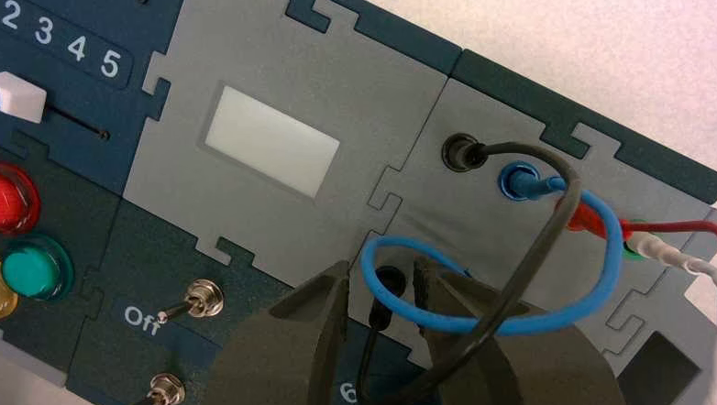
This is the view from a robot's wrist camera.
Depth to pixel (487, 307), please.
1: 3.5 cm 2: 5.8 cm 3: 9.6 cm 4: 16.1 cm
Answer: 3
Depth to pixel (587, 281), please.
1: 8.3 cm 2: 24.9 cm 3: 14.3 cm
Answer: 3
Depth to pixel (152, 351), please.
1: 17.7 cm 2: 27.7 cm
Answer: 1
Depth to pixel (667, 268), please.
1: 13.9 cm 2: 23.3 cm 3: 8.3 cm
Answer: 1
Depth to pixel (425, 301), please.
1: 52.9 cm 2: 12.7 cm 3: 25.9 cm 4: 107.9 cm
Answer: 2
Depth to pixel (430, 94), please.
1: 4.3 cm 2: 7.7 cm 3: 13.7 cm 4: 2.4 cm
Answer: 3
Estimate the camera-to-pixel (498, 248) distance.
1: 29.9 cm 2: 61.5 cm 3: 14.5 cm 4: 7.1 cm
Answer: 3
